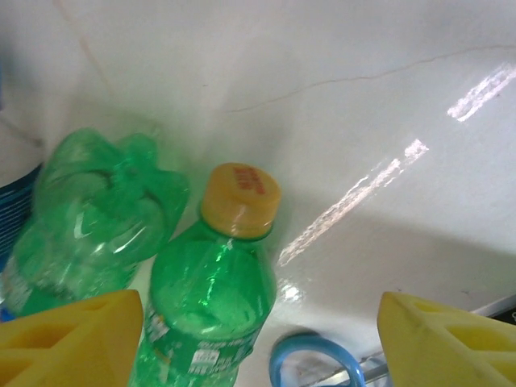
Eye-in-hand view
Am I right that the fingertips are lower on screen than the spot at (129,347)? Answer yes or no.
No.

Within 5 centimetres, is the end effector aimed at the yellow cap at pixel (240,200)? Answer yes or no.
yes

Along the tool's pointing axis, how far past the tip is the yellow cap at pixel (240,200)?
3.3 centimetres from the fingertips.

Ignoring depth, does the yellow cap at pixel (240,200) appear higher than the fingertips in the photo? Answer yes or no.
Yes.

